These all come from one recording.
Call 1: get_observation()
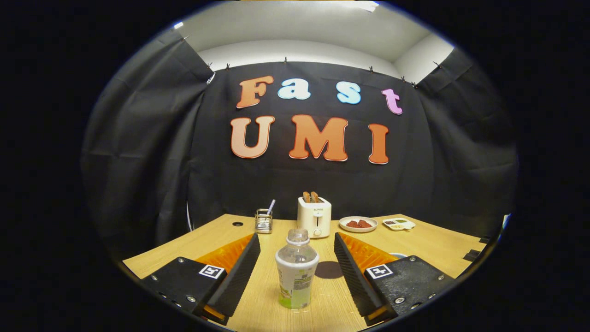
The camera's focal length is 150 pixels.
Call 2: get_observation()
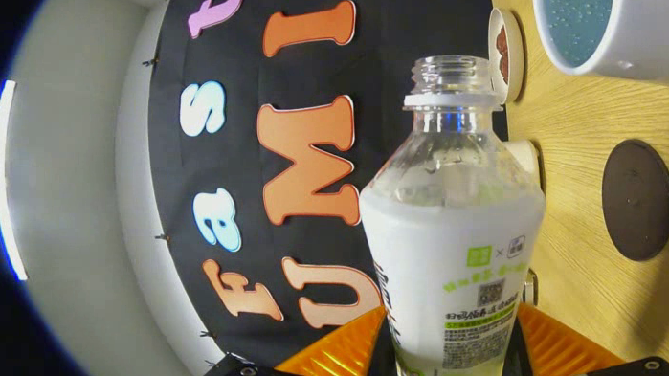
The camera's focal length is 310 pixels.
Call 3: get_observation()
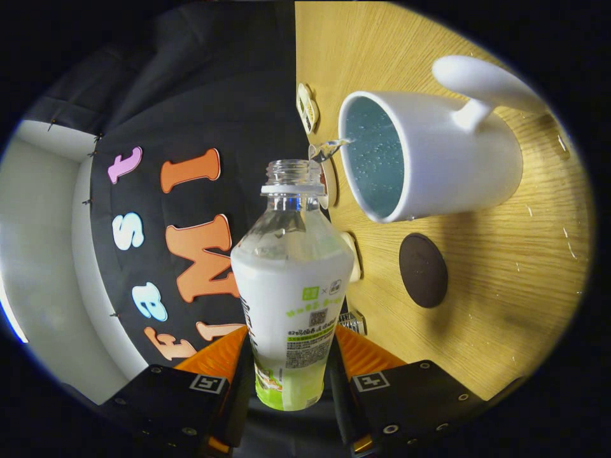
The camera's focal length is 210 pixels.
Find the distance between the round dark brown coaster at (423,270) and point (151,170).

My estimate is 41.0 inches.

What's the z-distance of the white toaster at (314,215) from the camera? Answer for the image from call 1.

Roughly 21.5 inches from the viewpoint.

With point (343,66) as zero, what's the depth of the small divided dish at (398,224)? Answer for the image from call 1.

My estimate is -15.0 inches.

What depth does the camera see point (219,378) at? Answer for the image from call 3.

I'd say 2.5 inches.

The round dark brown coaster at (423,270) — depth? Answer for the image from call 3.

That's 8.3 inches.

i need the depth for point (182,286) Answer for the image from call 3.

Estimated at 27.7 inches.

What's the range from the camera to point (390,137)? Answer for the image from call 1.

Its depth is about 34.4 inches.

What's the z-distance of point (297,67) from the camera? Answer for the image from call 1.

It's about 36.8 inches away.

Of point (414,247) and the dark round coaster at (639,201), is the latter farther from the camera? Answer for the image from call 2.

yes

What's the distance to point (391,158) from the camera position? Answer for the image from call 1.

The camera is 34.0 inches from point (391,158).

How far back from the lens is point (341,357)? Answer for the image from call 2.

It's roughly 4.1 inches from the lens.

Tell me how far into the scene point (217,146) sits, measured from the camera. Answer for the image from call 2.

The camera is 37.1 inches from point (217,146).

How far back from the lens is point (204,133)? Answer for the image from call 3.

Point (204,133) sits about 28.8 inches away.

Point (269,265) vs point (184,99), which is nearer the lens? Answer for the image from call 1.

Point (269,265) is closer to the camera.

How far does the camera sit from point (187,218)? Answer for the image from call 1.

Estimated at 29.1 inches.

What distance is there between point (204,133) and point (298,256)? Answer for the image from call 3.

Estimated: 36.0 inches.

